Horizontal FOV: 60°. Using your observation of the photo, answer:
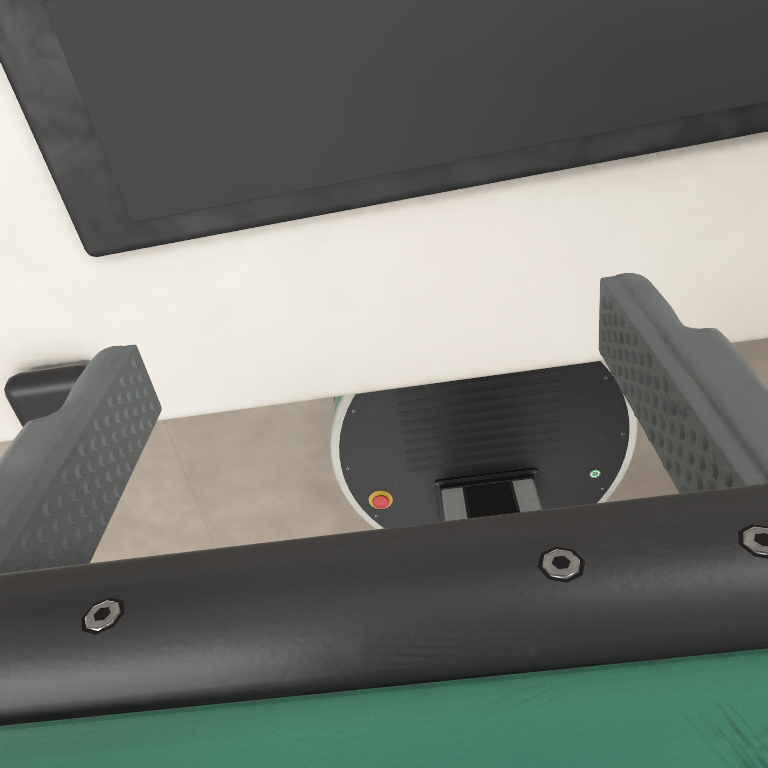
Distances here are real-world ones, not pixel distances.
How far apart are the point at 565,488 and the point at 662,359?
1.244m

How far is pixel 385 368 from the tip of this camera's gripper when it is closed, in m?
0.421

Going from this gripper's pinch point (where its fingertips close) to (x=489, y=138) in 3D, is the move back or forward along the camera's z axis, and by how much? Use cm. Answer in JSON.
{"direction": "forward", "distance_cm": 29.7}

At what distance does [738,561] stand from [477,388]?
1124 millimetres

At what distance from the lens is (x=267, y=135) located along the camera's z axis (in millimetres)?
459

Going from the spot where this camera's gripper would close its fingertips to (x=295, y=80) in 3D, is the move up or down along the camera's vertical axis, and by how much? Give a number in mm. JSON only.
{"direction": "up", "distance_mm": 190}

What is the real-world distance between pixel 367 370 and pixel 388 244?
0.117 meters

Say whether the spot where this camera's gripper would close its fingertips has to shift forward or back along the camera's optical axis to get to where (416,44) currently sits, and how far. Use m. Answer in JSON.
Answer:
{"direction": "forward", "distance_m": 0.265}

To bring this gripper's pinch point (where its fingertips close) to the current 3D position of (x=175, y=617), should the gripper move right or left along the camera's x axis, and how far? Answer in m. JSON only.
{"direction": "left", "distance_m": 0.019}

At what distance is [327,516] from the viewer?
171.2 cm

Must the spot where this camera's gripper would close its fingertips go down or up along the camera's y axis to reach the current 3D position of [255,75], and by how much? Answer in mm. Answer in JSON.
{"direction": "up", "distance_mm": 192}

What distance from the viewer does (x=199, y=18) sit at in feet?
1.378

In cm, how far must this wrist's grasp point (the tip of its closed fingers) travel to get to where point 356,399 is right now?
103.1

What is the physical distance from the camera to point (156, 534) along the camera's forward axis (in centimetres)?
173.8

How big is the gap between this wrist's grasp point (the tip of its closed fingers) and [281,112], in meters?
0.341

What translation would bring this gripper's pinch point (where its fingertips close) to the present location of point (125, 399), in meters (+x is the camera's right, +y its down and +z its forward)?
(-0.055, 0.013, -0.013)

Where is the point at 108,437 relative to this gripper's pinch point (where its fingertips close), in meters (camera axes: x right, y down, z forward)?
(-0.055, 0.021, -0.023)

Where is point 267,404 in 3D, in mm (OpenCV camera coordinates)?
(-105, 19, 606)

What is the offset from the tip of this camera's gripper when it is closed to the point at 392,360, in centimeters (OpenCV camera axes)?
(1.1, -1.1, 41.6)

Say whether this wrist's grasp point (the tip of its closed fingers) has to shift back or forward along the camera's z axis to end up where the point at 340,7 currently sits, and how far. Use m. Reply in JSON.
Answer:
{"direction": "forward", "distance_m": 0.253}
